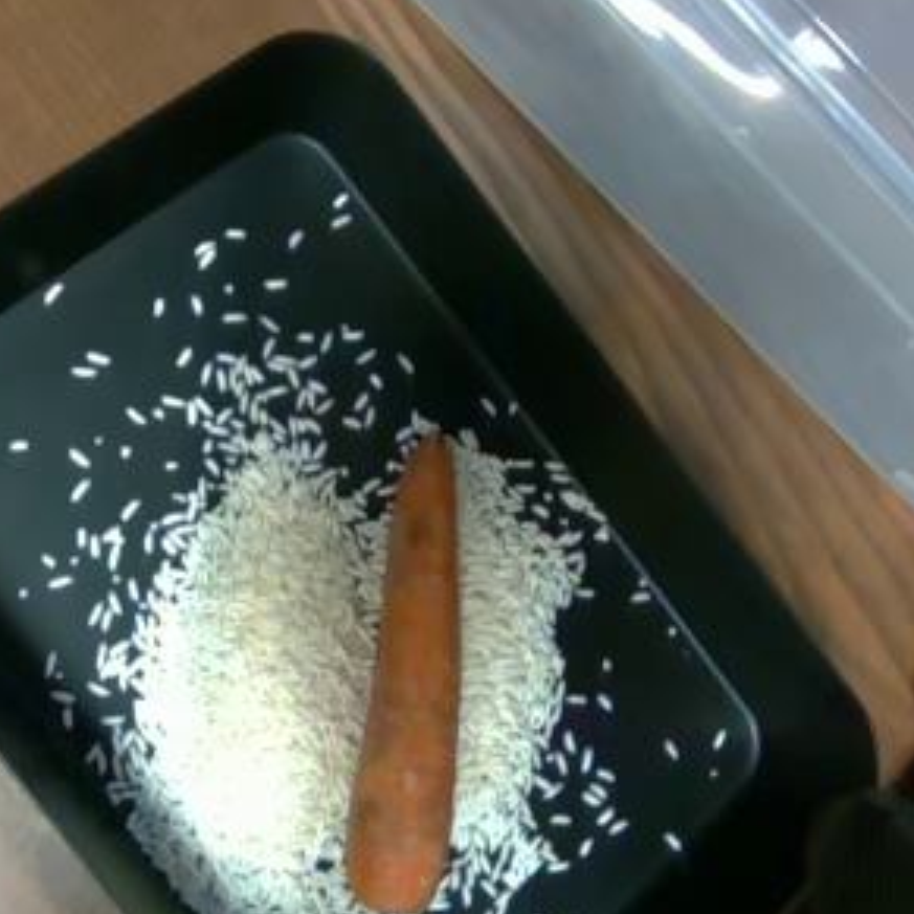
Dragging the black tray at 299,130 to the right in the image: away from the centre or toward the centre?
A) away from the centre B) toward the centre
B)
Would shoving the black tray at 299,130 rightward bring it closer to the middle of the picture?
A) no B) yes
B)
